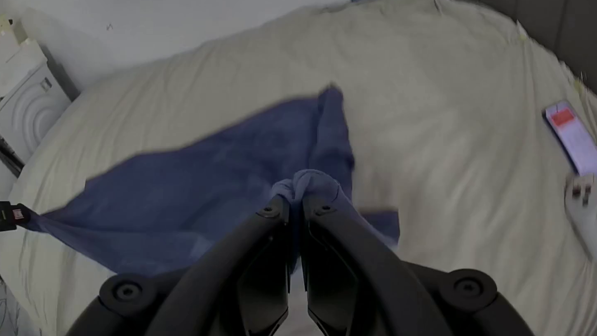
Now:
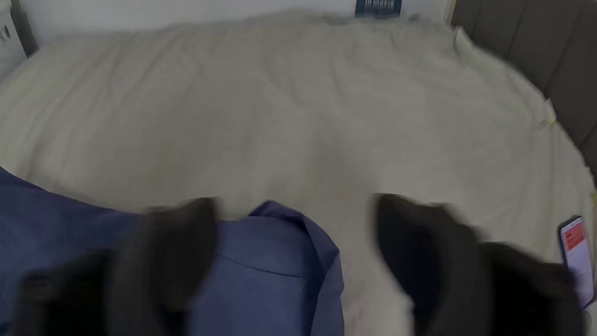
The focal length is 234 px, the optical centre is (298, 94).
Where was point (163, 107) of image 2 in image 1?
[220, 93]
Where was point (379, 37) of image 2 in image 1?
[370, 12]
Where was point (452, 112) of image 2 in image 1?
[430, 47]
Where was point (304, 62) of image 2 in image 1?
[316, 41]
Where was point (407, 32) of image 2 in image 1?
[395, 2]
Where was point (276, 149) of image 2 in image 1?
[306, 94]
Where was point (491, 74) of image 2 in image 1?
[465, 15]
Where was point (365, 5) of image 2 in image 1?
out of view
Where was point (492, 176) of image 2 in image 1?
[467, 81]
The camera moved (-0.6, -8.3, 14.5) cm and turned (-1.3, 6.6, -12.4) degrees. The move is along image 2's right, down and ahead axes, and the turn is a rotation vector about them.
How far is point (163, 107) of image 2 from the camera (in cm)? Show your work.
Match in image 1: (220, 93)
Lens distortion: too large to triangulate
Depth ≈ 35.8 cm
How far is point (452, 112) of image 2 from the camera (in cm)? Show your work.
Match in image 1: (430, 47)
Lens distortion: too large to triangulate
Depth ≈ 33.0 cm
